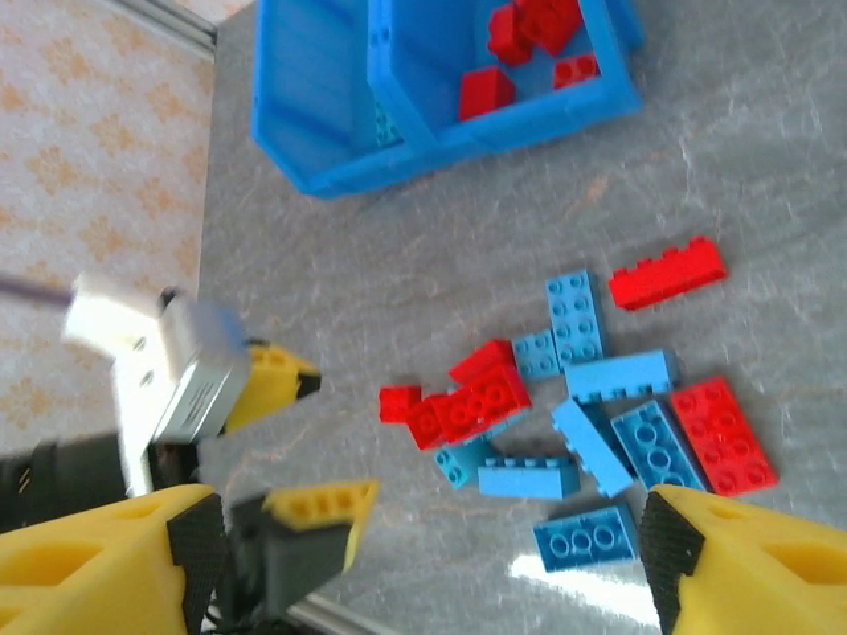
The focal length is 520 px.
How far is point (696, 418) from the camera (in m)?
0.30
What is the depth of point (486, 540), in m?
0.40
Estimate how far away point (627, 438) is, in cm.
32.5
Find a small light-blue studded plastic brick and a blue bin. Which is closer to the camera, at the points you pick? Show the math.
Small light-blue studded plastic brick: pixel (598, 536), depth ≈ 32.9 cm
Blue bin: pixel (334, 131), depth ≈ 51.3 cm
Comparison: 32.9 < 51.3
Closer: small light-blue studded plastic brick
